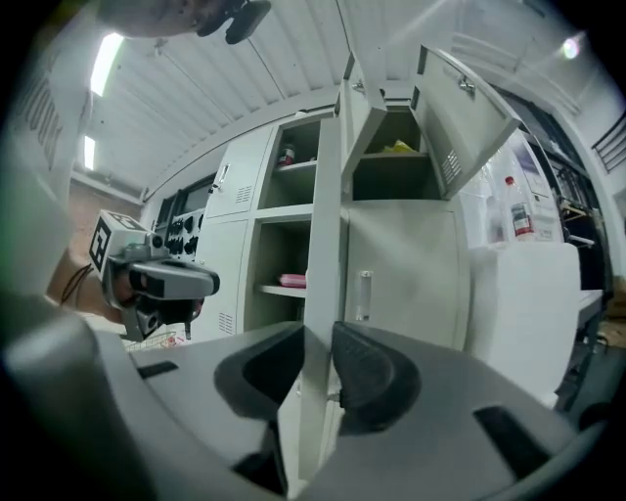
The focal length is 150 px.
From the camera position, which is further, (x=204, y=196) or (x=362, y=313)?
(x=204, y=196)

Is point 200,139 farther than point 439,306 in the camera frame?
Yes

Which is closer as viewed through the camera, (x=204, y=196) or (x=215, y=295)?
(x=215, y=295)

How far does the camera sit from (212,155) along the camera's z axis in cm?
152.1

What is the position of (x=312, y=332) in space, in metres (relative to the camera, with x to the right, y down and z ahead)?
(-0.004, 0.063, 0.104)

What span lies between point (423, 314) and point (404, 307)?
4.5 centimetres

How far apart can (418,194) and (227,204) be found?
2.543ft

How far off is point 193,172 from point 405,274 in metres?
2.980

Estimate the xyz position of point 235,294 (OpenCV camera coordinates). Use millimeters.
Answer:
(-259, 141, 417)

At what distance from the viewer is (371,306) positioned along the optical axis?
0.294 m

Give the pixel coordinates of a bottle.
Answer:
[515,210]

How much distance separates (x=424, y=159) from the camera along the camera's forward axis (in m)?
0.375

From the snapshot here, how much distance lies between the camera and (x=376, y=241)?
322 mm

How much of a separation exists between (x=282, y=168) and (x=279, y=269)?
398mm

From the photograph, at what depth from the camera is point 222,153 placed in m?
1.506

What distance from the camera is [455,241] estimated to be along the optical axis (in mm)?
266

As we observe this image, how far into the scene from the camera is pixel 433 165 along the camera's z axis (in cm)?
31.2

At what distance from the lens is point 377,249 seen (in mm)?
318
